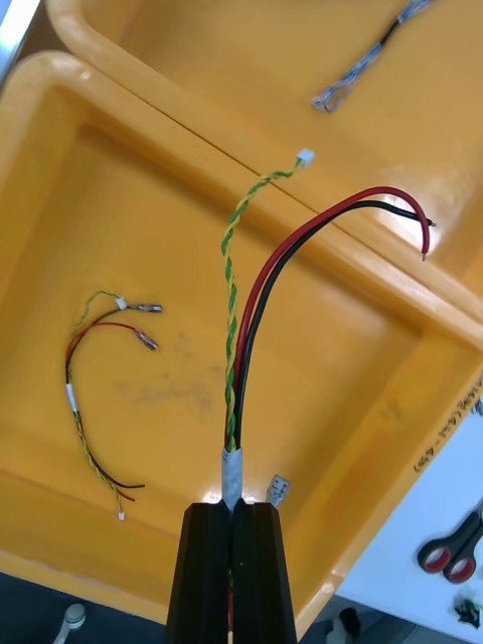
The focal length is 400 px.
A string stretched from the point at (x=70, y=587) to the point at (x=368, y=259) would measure 299 mm.
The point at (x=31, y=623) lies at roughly 1233 mm from the camera.
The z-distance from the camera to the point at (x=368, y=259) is 240 mm.
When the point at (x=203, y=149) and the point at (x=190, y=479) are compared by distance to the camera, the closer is the point at (x=203, y=149).
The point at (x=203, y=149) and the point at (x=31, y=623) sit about 1581 mm from each other.
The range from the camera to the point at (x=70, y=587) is 275 mm.
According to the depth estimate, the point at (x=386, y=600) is 410 mm from the camera.
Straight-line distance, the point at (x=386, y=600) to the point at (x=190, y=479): 262 mm.
